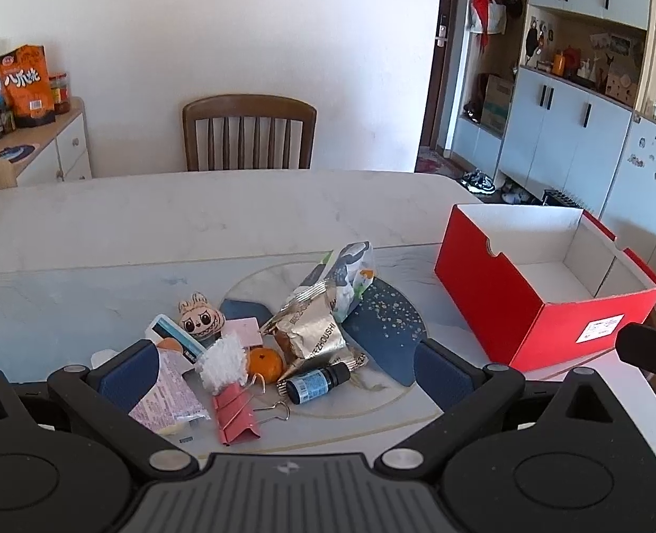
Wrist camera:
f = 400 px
Query: Estimate the camera's range to the pink binder clip near column 233, row 412.
Result: roughly 32.4 cm
Query: Estimate the camera's range to the silver foil bag near column 312, row 327.
Result: roughly 38.2 cm
Query: Estimate the camera's range to the pink packet near column 166, row 396.
Result: roughly 32.4 cm
Query: Estimate the camera's range to the red box near column 524, row 303.
Result: roughly 37.6 cm
Query: Estimate the camera's range to the orange near column 265, row 363.
Result: roughly 36.6 cm
Query: Estimate the camera's range to the small dark bottle near column 315, row 380.
Result: roughly 35.9 cm
Query: Is the separation between the table near column 185, row 224 and the camera under 100 cm? Answer yes or no.
Result: yes
Query: distance camera point column 68, row 310
Result: roughly 41.0 cm
